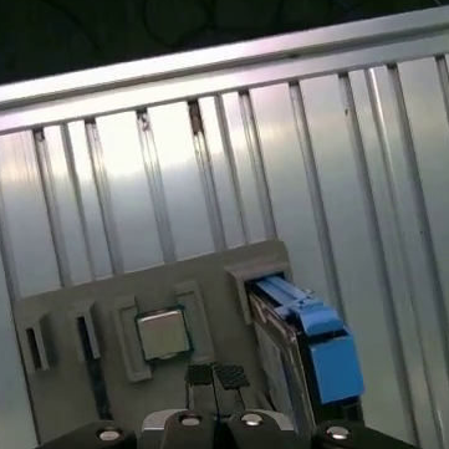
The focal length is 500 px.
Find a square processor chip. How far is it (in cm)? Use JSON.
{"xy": [161, 332], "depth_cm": 35.3}
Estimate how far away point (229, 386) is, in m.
0.145
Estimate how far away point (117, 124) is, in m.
0.378
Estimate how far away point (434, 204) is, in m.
0.386
